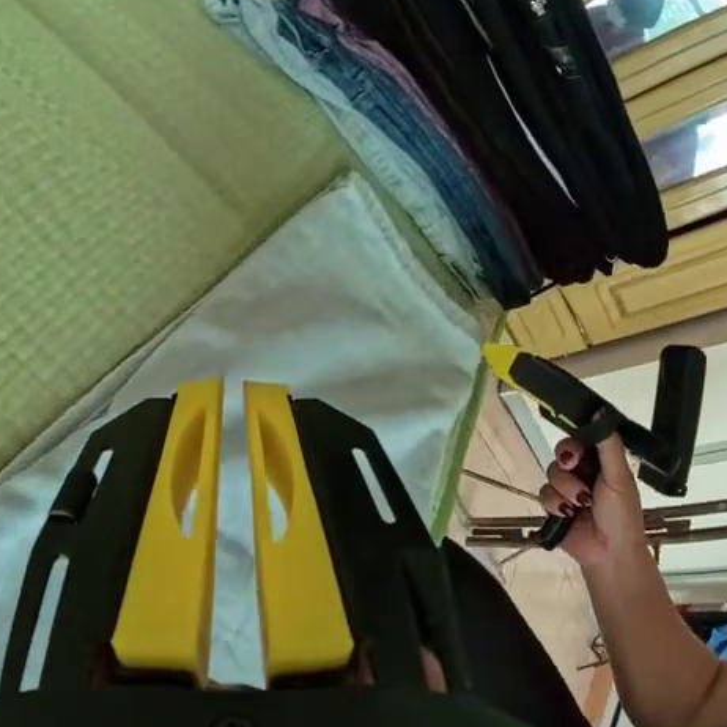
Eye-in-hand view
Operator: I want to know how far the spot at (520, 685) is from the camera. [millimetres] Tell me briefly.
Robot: The estimated depth of the spot at (520, 685) from the camera is 429 millimetres.
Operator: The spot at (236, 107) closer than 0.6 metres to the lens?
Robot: Yes
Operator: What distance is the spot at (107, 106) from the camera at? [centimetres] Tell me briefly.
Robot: The spot at (107, 106) is at a depth of 32.9 centimetres.
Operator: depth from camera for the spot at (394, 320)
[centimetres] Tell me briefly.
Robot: The distance from the camera to the spot at (394, 320) is 53.6 centimetres.
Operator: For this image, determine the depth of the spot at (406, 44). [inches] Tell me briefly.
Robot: The spot at (406, 44) appears at a camera distance of 18.9 inches.
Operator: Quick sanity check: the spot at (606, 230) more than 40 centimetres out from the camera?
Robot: Yes
